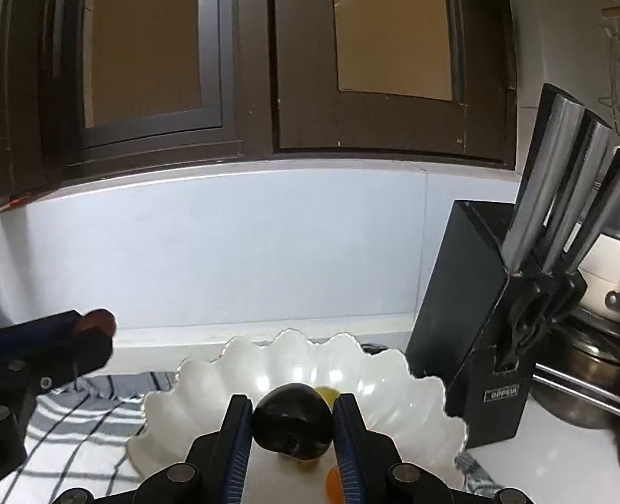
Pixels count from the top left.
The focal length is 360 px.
Tell me the distance from the viewpoint to the spot at column 393, row 199. Report lengths in mm.

418 millimeters

Find the distance between the spot at column 189, row 132 and the camera. Report lengths in mm.

502 millimeters

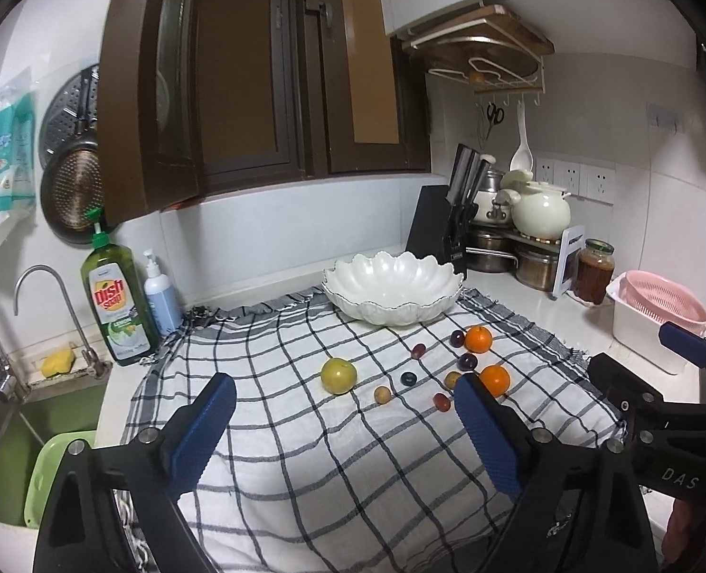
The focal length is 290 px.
Tell me the distance from the viewpoint to the spot at column 107, row 214. Report lengths in mm.

231 millimeters

Find the distance between the spot at column 229, row 157 and the camera. Report lengths in mm.

644 millimeters

